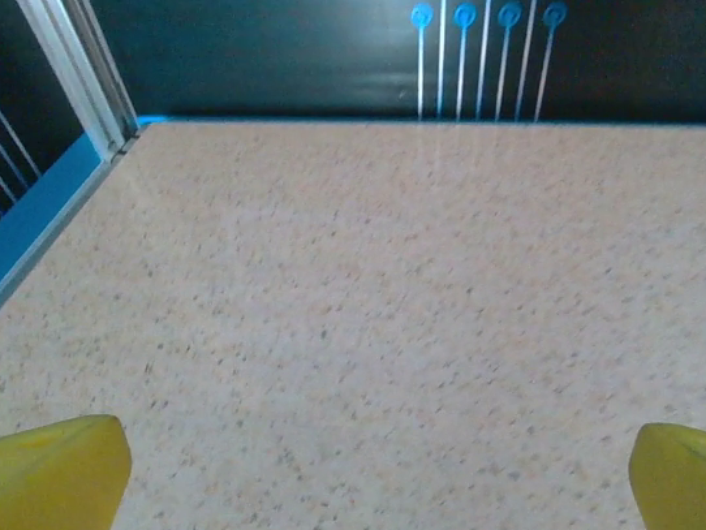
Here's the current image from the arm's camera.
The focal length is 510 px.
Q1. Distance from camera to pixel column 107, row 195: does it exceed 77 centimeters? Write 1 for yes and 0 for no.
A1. 0

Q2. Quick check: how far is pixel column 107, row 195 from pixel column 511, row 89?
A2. 36.9 centimeters

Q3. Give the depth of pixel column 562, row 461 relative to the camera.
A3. 24.0 centimeters

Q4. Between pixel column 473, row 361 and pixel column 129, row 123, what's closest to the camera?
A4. pixel column 473, row 361

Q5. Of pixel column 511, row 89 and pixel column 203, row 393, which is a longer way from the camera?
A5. pixel column 511, row 89

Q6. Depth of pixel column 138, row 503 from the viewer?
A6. 24.6 centimeters

